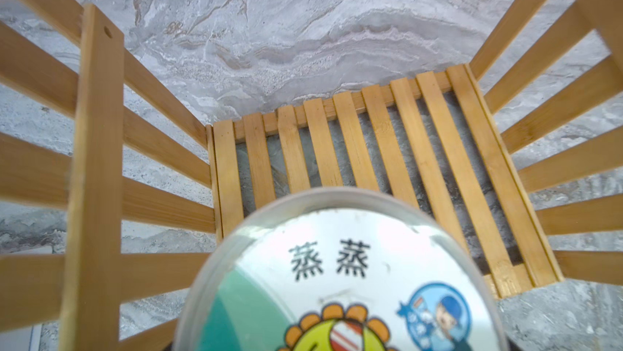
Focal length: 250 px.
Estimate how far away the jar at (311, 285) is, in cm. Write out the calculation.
Real span ≈ 7.6 cm
Edge pixels: (192, 285), (485, 285)
Apparent span = 485 - 192 = 293 px
Distance from the camera = focal length × real span / apparent span = 250 × 7.6 / 293 = 6.5 cm
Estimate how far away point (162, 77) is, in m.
0.28
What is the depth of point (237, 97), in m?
0.27
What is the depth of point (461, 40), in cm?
29.4
